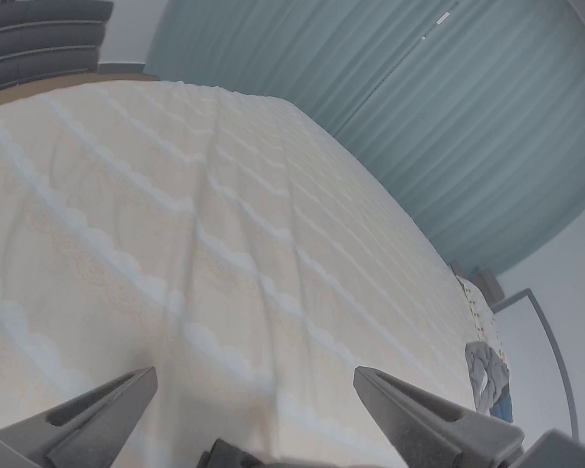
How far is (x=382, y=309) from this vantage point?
31.0cm

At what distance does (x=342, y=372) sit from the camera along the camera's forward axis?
0.604 feet

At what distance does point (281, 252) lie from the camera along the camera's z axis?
0.754ft

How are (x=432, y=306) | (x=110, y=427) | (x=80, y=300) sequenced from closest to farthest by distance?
1. (x=110, y=427)
2. (x=80, y=300)
3. (x=432, y=306)

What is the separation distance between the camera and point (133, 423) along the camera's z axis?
0.047m

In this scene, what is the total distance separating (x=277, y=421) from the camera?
115mm

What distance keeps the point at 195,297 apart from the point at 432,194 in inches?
65.30

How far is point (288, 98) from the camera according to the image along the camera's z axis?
1.387 meters

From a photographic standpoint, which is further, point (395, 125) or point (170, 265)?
point (395, 125)

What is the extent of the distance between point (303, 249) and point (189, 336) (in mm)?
171

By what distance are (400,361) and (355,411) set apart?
0.136 meters

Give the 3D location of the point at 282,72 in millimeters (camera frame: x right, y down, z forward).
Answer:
(-30, -1105, 1321)

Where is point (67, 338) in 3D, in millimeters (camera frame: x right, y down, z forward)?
(-120, 53, 67)

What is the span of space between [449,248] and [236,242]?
1839mm

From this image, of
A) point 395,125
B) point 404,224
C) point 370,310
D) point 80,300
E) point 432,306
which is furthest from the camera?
point 395,125

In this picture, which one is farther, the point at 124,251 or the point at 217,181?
the point at 217,181

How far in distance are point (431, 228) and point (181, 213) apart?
1.733 meters

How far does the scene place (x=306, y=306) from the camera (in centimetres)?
20.5

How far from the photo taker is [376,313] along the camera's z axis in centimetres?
29.0

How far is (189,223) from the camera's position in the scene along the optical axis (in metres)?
0.173

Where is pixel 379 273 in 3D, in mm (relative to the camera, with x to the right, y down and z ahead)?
(158, 67, 378)

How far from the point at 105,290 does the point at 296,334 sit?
0.153 metres

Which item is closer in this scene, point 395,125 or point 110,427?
point 110,427
